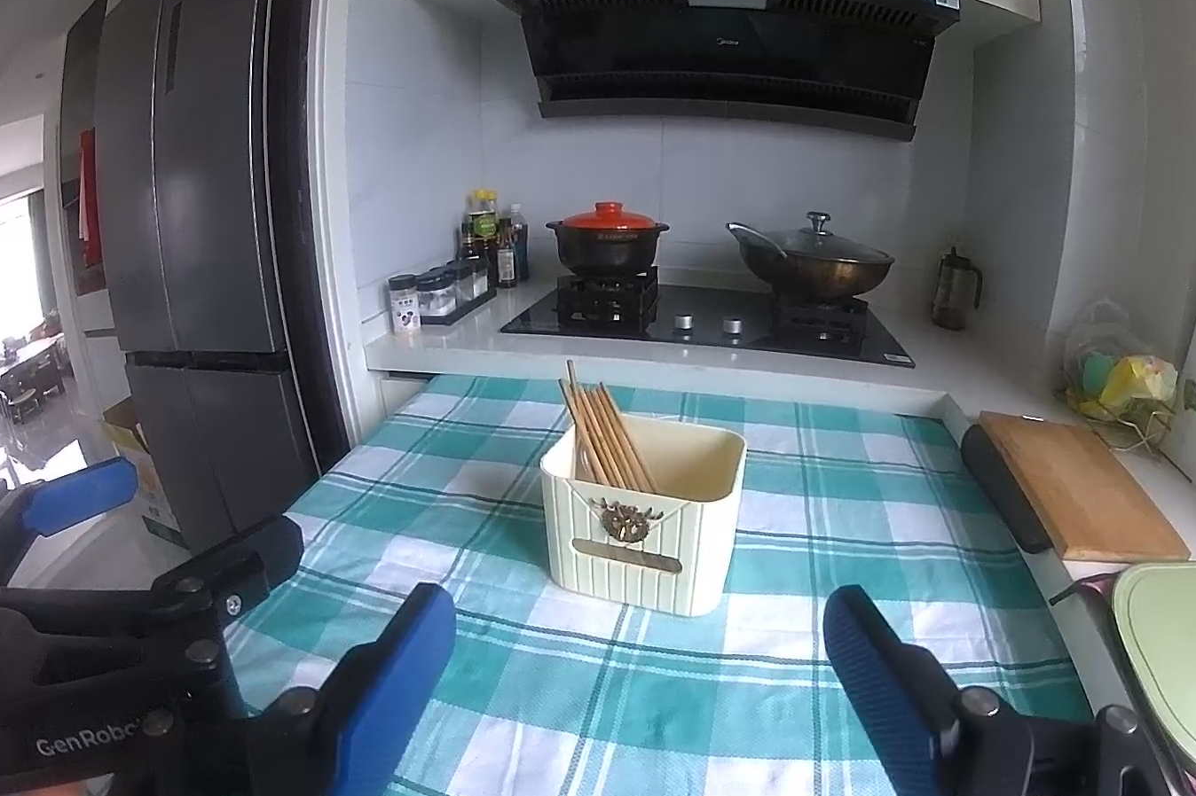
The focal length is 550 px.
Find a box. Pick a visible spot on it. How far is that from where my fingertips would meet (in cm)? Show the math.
Where the fingertips would meet: at (641, 586), depth ≈ 12.9 cm
Box: at (618, 545), depth ≈ 44.8 cm
Ahead = object depth − fingertip depth = 44.8 − 12.9 = 31.9 cm
Right of the fingertips ≈ -1.6 cm
Down from the fingertips ≈ 5.4 cm
Straight-line distance = √(ahead² + right² + down²) = √(31.9² + (-1.6)² + 5.4²) = 32.4 cm
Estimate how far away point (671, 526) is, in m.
0.42
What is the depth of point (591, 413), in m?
0.53
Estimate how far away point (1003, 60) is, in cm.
78.6
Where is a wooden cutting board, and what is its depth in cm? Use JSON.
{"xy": [1097, 513], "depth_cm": 44.6}
